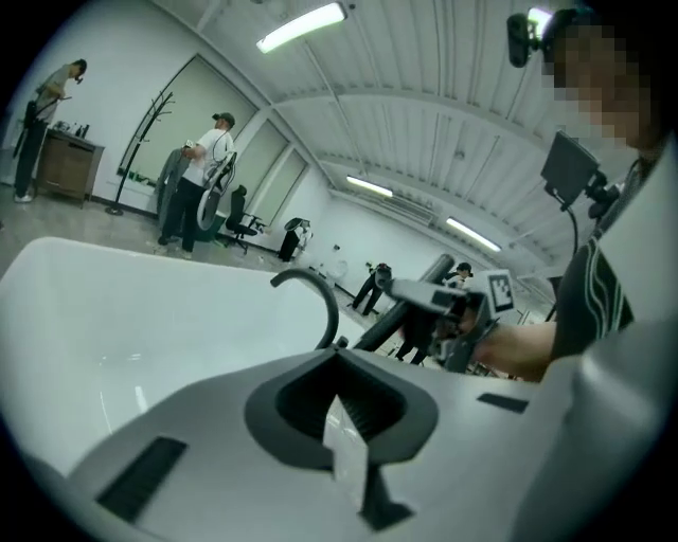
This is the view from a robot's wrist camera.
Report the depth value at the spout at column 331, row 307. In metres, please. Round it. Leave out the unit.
0.3

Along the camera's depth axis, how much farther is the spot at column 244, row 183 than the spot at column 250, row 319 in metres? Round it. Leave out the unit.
1.7

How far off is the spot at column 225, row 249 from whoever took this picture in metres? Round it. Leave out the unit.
2.3

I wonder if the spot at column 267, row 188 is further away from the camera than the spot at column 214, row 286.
Yes.

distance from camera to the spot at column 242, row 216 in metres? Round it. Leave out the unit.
2.6

